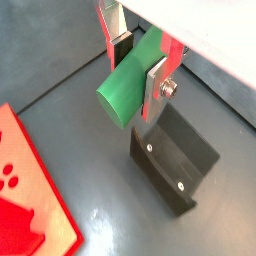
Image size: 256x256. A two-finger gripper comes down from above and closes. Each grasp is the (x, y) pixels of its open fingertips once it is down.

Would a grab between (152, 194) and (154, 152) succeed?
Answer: Yes

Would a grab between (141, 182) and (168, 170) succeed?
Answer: Yes

